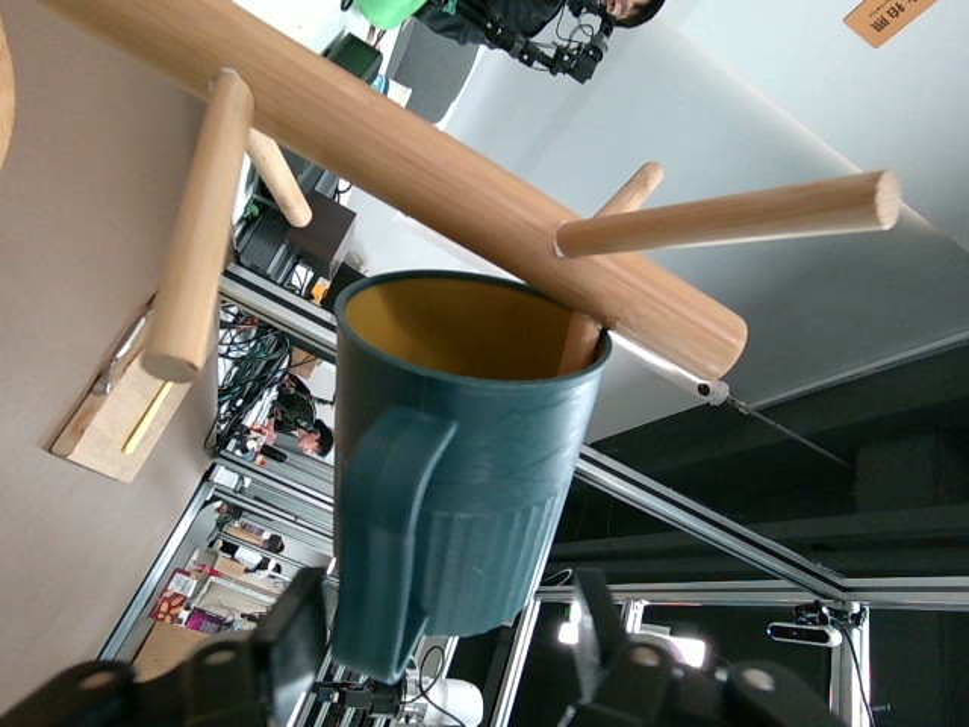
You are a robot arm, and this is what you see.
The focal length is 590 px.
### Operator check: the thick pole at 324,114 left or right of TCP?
Left.

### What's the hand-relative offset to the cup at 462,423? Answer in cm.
0.4cm to the right, 5.1cm up, 1.8cm back.

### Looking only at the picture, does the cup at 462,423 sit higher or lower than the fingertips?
Higher.

